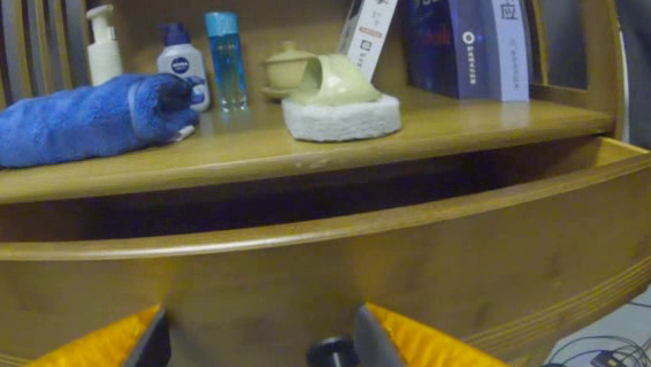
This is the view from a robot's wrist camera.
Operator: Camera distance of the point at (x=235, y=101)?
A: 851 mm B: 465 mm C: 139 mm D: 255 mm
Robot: B
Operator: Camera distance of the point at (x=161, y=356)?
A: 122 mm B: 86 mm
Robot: A
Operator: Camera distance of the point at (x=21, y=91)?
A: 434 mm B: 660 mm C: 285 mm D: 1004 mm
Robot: C
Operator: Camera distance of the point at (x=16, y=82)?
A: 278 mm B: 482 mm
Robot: A
